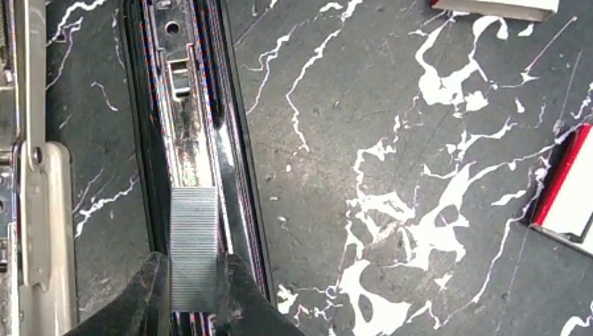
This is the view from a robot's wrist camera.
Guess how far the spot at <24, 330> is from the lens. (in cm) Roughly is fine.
17 centimetres
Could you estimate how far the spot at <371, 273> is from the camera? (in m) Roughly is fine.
0.20 metres
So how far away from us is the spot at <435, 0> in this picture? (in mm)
208 millimetres
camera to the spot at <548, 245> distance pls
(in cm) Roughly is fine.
21 centimetres
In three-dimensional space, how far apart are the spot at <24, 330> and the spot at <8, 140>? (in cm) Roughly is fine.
6 centimetres
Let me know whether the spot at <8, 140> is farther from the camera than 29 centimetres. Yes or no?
no
